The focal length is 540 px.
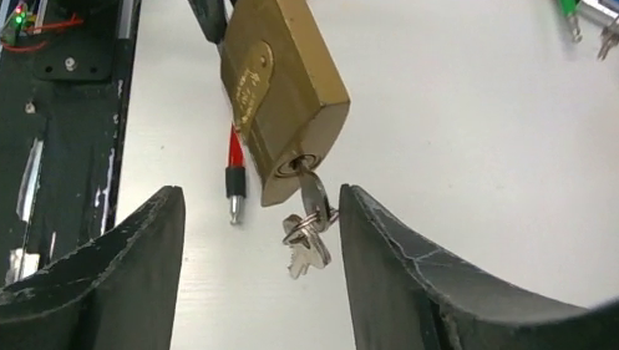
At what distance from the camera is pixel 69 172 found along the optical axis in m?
0.43

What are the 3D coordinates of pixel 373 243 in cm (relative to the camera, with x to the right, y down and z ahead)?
(1.2, 1.3, 10.7)

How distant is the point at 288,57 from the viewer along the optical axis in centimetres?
14.0

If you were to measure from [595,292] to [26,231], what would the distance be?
45.5 cm

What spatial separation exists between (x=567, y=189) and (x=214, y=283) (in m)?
0.31

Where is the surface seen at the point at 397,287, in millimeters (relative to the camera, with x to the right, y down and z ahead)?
(14, 17, 87)

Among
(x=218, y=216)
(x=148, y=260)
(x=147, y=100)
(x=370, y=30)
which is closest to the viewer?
(x=148, y=260)

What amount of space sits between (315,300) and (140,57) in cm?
27.0

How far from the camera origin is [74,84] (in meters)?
0.46

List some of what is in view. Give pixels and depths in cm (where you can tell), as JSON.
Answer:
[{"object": "small key", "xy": [311, 203]}, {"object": "brass padlock", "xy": [280, 77], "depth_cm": 14.5}]

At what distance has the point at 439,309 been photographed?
70 millimetres

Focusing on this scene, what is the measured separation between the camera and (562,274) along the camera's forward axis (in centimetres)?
45.6

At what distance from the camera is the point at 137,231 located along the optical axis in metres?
0.10

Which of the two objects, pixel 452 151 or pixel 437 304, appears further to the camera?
pixel 452 151

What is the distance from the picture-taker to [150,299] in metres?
0.10

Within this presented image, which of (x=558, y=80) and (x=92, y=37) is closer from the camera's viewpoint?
(x=92, y=37)

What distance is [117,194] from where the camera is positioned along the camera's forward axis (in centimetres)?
43.6

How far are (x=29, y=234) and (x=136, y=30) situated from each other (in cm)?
21.4
